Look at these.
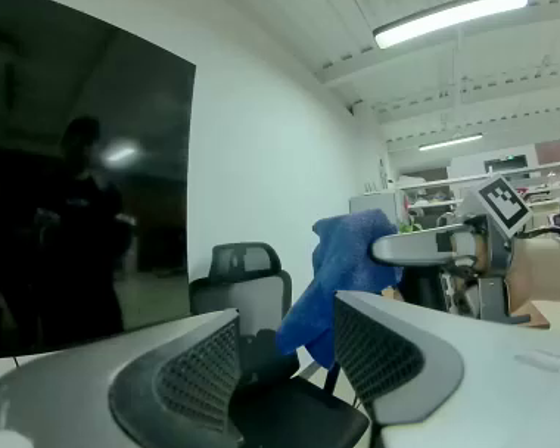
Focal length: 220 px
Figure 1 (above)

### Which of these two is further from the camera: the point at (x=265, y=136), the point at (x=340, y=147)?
point at (x=340, y=147)

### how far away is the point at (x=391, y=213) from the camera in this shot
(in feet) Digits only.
6.7

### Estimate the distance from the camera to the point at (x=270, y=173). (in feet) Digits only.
4.5

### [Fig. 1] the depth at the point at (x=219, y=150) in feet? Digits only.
3.5

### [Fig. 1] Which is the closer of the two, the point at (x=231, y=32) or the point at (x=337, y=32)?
point at (x=231, y=32)

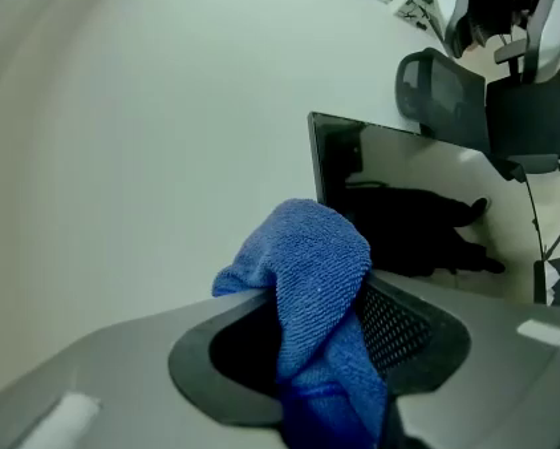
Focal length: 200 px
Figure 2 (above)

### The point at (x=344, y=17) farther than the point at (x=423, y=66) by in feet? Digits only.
0.4

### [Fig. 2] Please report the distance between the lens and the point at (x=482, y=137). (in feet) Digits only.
2.0

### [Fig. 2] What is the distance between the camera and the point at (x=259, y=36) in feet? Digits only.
1.8

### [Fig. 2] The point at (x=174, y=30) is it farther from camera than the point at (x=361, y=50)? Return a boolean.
false

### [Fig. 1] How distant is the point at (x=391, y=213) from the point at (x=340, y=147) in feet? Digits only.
2.9

